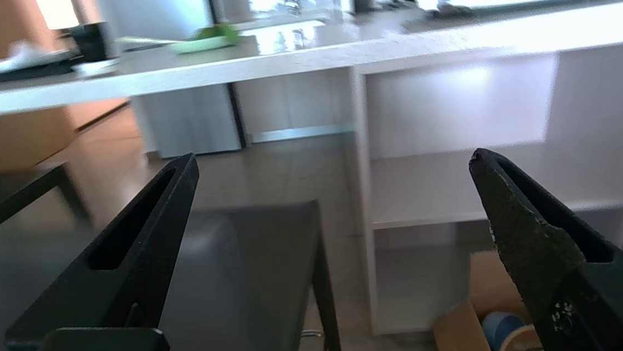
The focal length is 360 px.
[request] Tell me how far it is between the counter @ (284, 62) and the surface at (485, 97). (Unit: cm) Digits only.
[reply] 60.8
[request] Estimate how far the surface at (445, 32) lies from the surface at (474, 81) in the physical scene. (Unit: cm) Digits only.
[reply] 40.5
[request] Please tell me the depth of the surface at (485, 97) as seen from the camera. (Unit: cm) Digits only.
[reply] 93.4
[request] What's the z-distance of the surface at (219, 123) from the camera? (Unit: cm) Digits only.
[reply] 237.4
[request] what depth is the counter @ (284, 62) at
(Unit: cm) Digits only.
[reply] 59.5
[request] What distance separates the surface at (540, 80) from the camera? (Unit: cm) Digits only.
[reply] 90.9
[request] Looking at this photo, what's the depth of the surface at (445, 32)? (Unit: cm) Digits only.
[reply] 56.9
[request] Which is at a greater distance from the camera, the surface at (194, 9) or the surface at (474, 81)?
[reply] surface at (194, 9)
